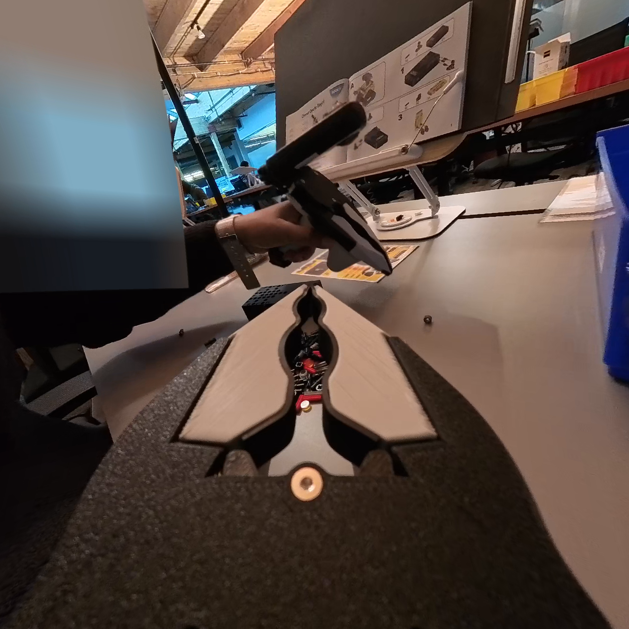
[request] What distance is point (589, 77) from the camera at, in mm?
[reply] 1095mm
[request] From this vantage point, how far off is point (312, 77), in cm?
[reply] 49.3cm
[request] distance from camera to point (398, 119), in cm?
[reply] 38.7cm
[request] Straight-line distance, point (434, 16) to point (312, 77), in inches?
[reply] 9.0in
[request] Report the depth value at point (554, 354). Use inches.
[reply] 7.7in
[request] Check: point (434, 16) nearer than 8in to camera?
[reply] no
